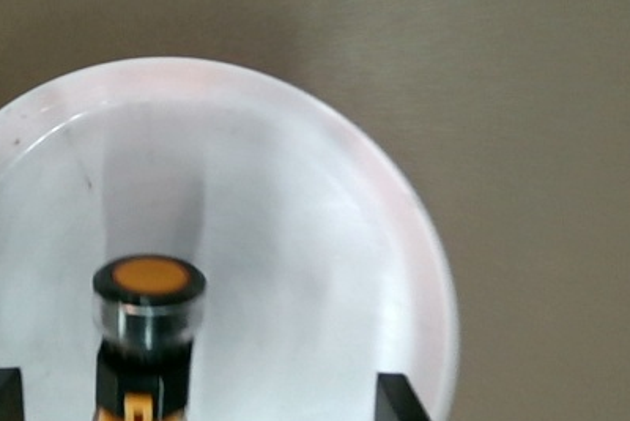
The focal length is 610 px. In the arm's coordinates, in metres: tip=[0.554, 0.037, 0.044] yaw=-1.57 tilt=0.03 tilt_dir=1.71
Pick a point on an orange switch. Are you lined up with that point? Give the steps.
Orange switch: at (148, 372)
Where the gripper would land: (216, 322)
Gap right in the picture ≈ -0.017 m
Gap up in the picture ≈ -0.001 m
Picture right, in the arm's axes = (cos(yaw), sin(yaw)) = (cos(-1.57), sin(-1.57)) = (0.001, -1.000)
Picture up, in the arm's axes = (-sin(yaw), cos(yaw)) = (1.000, 0.001)
Move = gap right × picture right + gap up × picture up = -0.017 × (0.001, -1.000) + (-0.001) × (1.000, 0.001) = (-0.001, 0.017) m
Goal = tip + move = (0.554, 0.037) + (-0.001, 0.017) = (0.553, 0.054) m
Distance to move = √((-0.001)² + 0.017²) = 0.017 m
Lined up (within 0.02 m)? 0.017 < 0.02, so yes
